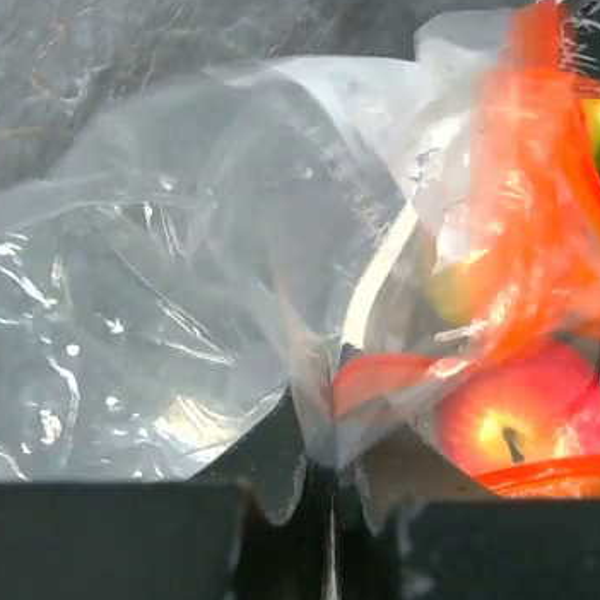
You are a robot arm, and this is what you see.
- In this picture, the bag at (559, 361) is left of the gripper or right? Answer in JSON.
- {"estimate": "right"}
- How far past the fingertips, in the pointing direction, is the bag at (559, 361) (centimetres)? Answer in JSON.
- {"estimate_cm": 8.3}
